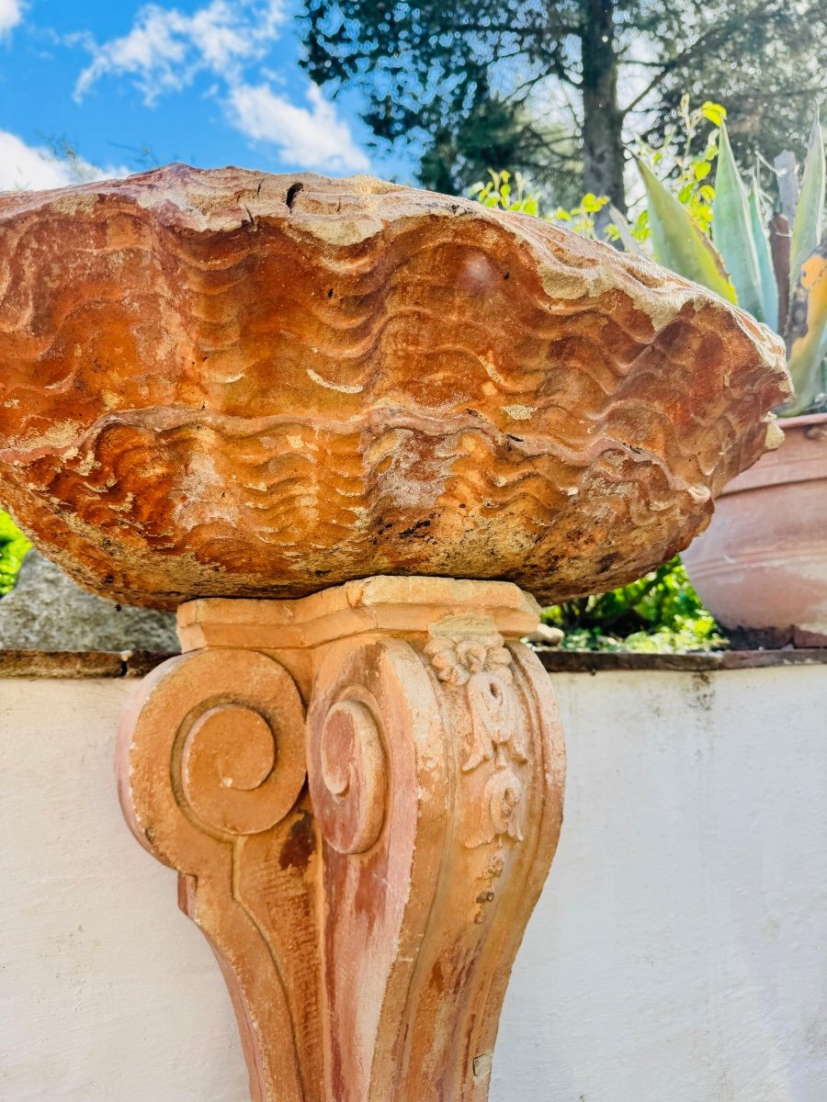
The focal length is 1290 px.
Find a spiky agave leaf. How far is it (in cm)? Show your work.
Position in the image: (737, 232)
Edges: (721, 125), (754, 316)
Size in pixels = √((754 − 721)² + (316 − 125)²) = 194 px
Real size ≈ 25.8 cm
Distance = focal length × real size / size in pixels = 1290 × 25.8 / 194 = 171.6 cm
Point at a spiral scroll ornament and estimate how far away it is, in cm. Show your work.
Position in the image: (216, 747)
Edges: (159, 855), (265, 657)
Size in pixels = √((265 − 159)² + (855 − 657)²) = 225 px
Real size ≈ 17.4 cm
Distance = focal length × real size / size in pixels = 1290 × 17.4 / 225 = 99.8 cm
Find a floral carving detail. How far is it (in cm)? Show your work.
Position in the image: (486, 725)
Edges: (469, 635), (513, 837)
Size in pixels = √((513 − 469)² + (837 − 635)²) = 207 px
Real size ≈ 15.1 cm
Distance = focal length × real size / size in pixels = 1290 × 15.1 / 207 = 94.1 cm
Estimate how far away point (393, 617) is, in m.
0.961
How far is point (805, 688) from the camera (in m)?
1.399
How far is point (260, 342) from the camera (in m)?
0.836
